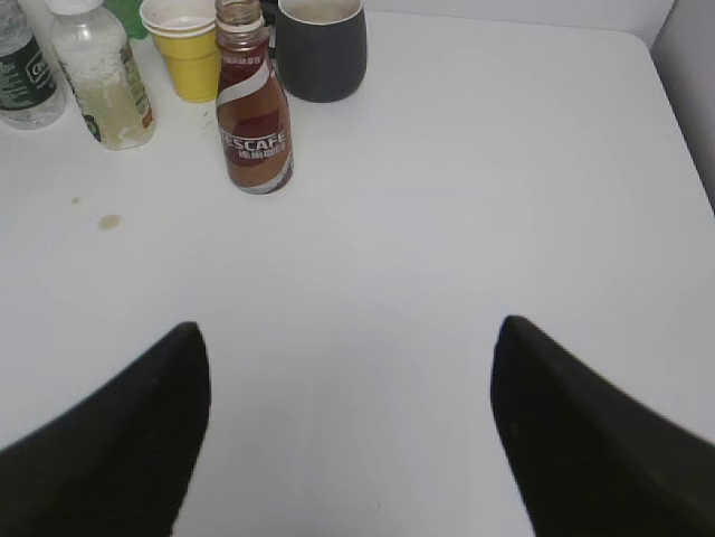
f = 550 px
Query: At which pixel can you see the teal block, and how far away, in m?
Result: This photo doesn't show any teal block.
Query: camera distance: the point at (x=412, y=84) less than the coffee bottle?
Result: No.
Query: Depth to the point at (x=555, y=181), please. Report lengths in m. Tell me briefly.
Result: Roughly 0.476 m.
